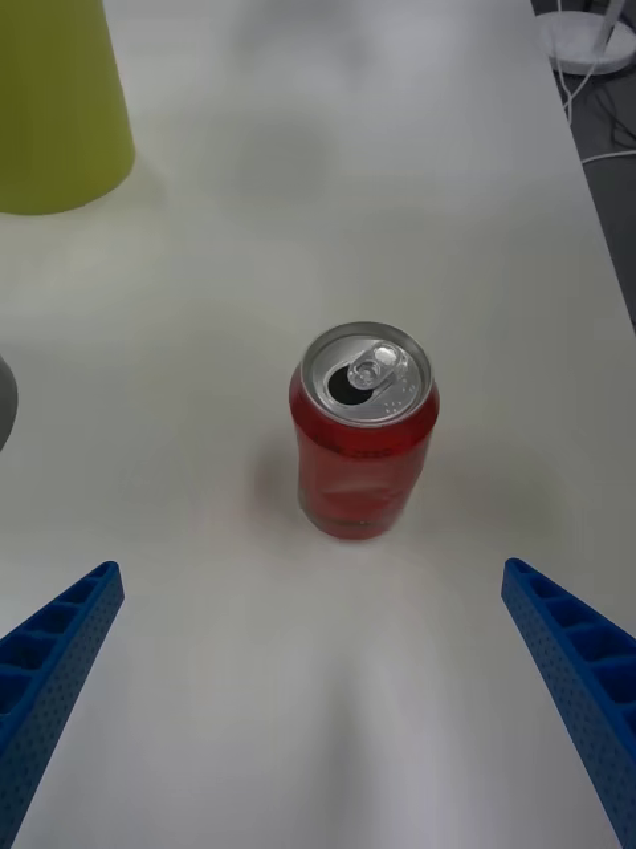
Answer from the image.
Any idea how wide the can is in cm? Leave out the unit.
5.9
